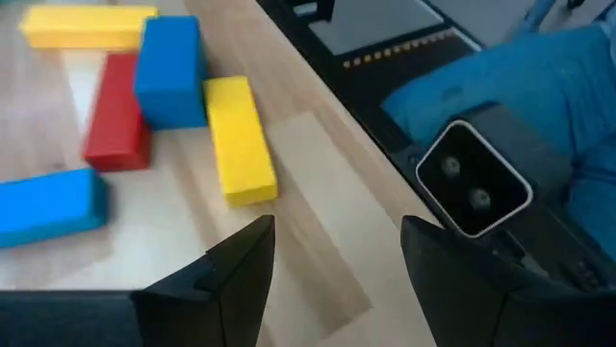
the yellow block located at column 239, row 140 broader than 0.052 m no
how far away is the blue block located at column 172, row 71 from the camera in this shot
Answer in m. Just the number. 0.157
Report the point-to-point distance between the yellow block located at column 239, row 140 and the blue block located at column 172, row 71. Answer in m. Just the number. 0.049
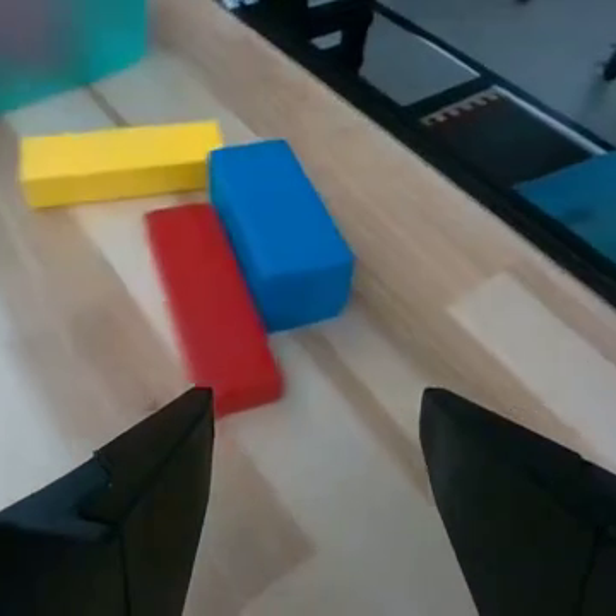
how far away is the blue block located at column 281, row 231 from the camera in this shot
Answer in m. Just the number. 0.172
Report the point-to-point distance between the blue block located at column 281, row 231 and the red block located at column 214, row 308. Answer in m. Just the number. 0.031
